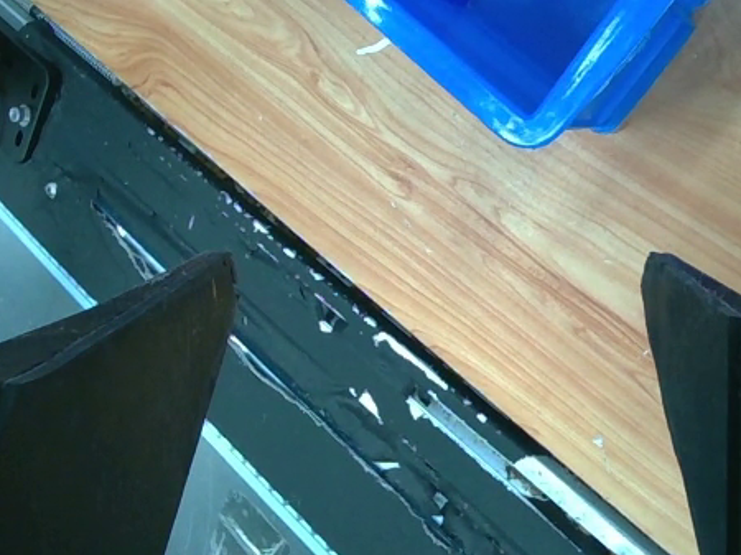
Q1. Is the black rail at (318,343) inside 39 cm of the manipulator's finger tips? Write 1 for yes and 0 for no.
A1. 1

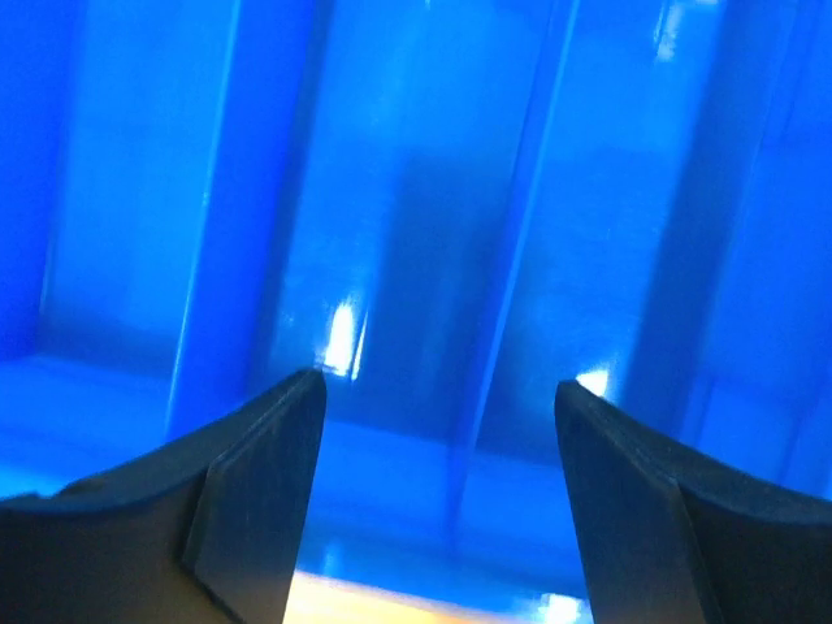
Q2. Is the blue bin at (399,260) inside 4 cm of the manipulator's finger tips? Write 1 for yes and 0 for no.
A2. 0

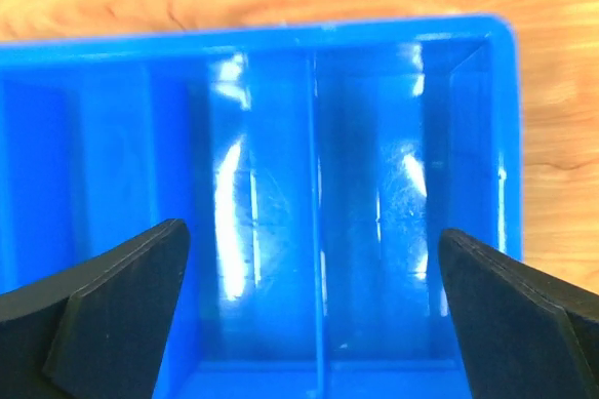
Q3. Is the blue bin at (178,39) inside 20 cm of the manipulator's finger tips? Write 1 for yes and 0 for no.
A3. 1

